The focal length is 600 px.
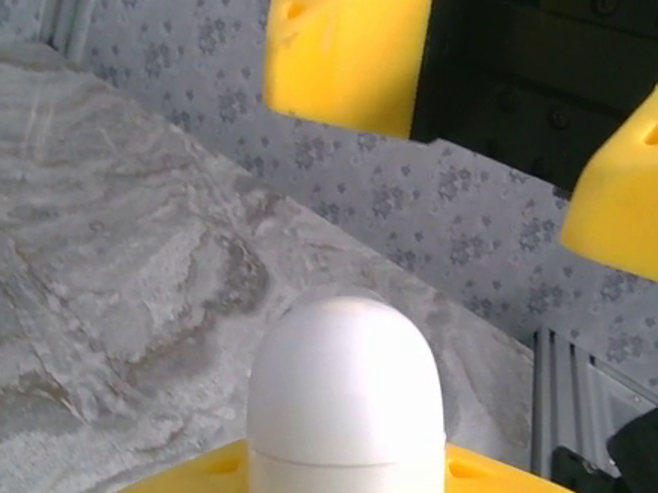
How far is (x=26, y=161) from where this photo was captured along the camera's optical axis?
54.1 centimetres

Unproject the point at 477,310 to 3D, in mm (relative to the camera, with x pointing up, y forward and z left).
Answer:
(-84, 771, -193)

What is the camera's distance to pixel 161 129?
2.282 feet

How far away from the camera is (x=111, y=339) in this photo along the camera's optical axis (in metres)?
0.428

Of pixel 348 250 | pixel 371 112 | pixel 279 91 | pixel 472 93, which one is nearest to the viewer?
pixel 279 91

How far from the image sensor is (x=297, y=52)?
0.124 meters

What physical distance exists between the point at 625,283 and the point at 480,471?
0.704 metres

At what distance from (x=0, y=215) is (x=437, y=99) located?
1.368ft

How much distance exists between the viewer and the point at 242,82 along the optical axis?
29.43 inches

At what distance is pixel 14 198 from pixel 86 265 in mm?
90

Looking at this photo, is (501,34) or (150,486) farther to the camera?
(501,34)

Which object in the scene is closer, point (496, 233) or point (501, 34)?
point (501, 34)

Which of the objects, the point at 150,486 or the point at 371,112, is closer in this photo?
the point at 150,486

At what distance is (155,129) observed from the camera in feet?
2.264

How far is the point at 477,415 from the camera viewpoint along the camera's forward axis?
1.802 feet

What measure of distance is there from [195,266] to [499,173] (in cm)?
37.2

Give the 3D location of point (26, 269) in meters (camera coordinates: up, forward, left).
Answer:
(-0.018, 0.442, 0.225)

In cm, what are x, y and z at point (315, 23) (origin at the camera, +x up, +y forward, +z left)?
(4.7, 12.4, 0.3)

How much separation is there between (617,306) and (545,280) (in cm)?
9.1

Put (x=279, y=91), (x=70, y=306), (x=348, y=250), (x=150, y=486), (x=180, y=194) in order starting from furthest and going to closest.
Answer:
(x=348, y=250), (x=180, y=194), (x=70, y=306), (x=279, y=91), (x=150, y=486)

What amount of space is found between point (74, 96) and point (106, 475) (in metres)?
0.469

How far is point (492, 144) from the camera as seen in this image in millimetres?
176

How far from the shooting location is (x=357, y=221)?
77.5 centimetres
